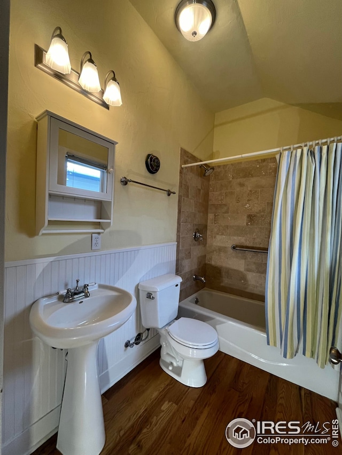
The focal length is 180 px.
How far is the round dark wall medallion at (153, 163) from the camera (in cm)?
164.2
